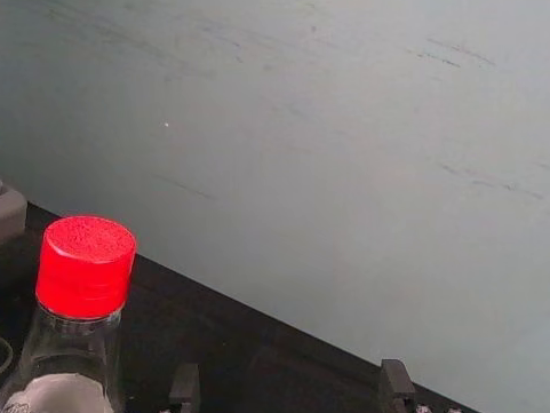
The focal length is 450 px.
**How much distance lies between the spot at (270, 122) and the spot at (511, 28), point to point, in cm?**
33.0 cm.

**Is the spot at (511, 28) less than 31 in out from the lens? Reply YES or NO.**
YES.

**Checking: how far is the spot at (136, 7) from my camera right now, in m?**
0.664 m.

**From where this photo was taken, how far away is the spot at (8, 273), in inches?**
14.6 in.

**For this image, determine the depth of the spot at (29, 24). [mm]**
720 mm.

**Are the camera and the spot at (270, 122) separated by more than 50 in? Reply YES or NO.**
NO.

